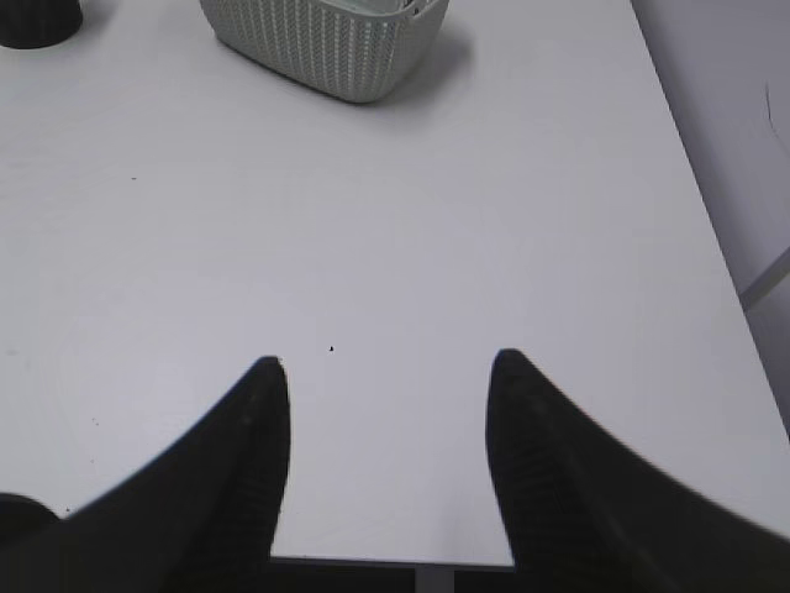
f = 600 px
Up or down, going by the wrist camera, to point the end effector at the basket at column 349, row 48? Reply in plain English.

Up, in its own frame.

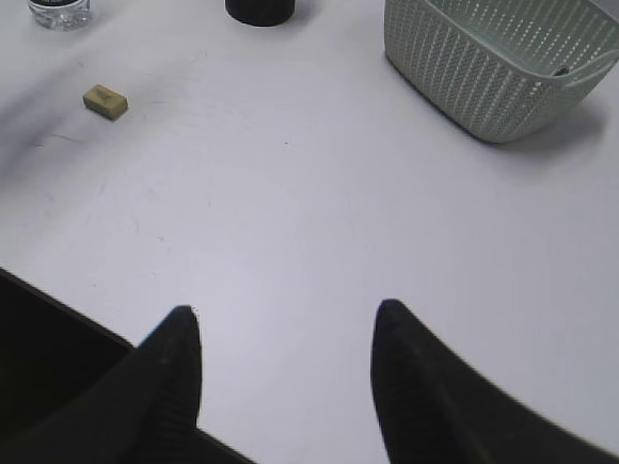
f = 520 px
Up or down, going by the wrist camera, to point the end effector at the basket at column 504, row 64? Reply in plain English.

Up, in its own frame.

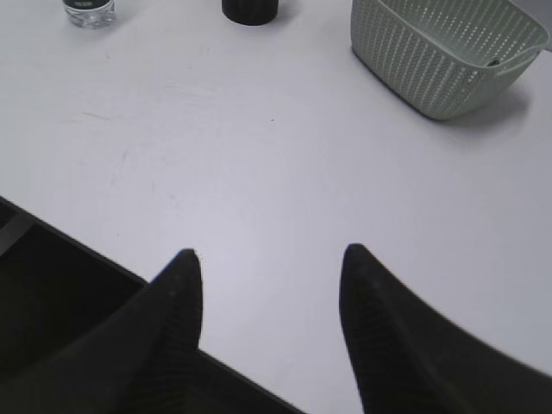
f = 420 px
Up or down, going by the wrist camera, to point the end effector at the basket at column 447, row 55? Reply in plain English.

Up, in its own frame.

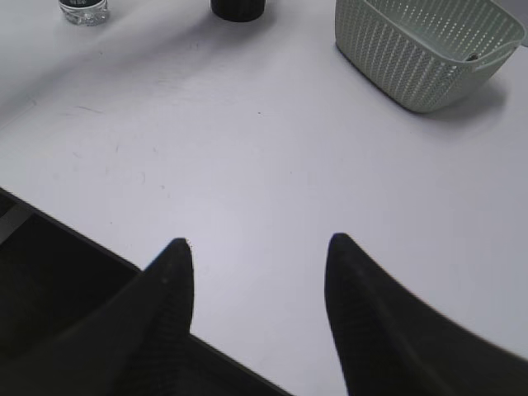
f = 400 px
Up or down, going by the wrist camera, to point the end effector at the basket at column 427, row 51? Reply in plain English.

Up, in its own frame.

